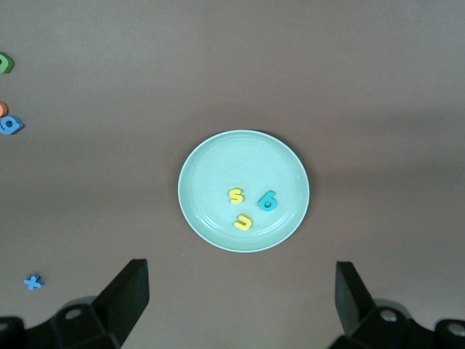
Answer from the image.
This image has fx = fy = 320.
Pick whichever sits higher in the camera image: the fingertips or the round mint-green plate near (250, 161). The round mint-green plate near (250, 161).
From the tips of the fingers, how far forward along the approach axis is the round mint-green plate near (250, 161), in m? 0.326 m.
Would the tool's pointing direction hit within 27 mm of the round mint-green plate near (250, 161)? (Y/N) Y
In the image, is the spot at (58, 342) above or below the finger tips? Below.
